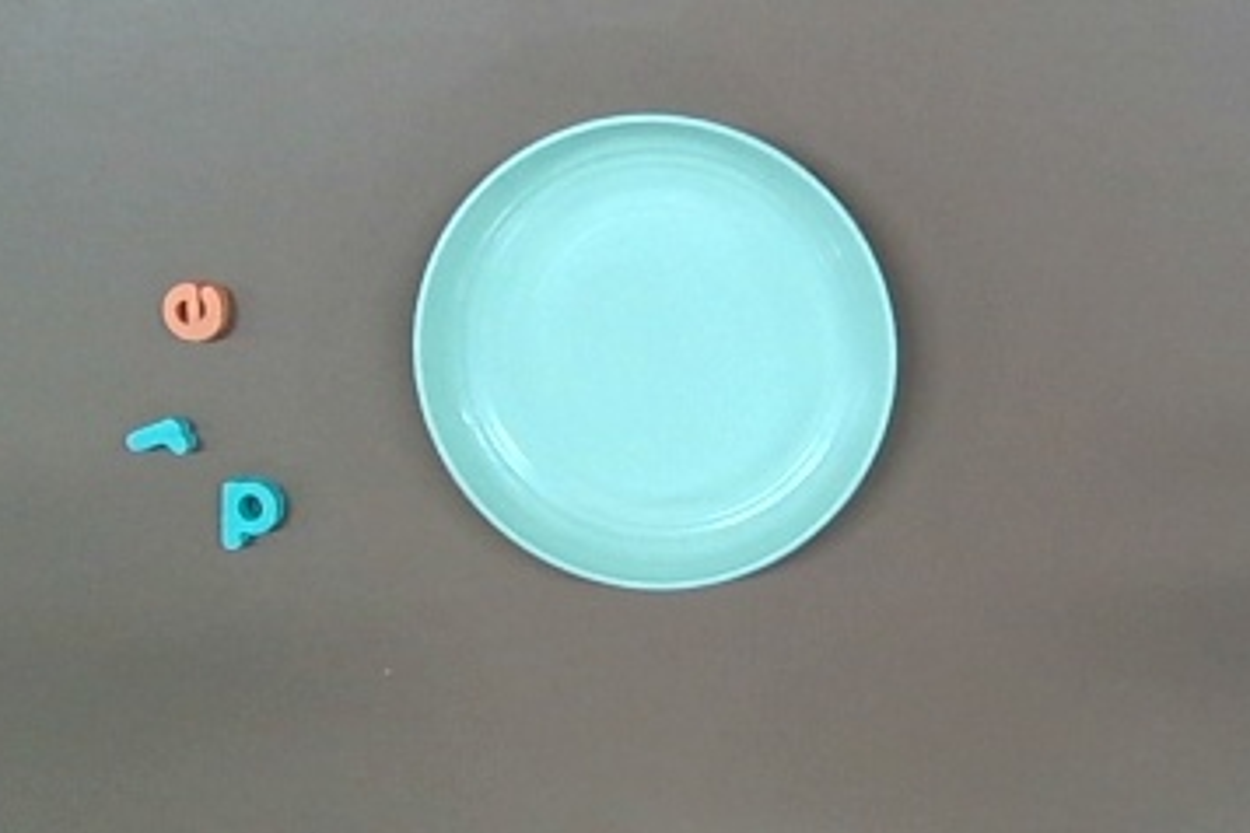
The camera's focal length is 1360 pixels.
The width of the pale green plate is 200 mm.
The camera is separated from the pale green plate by 580 mm.
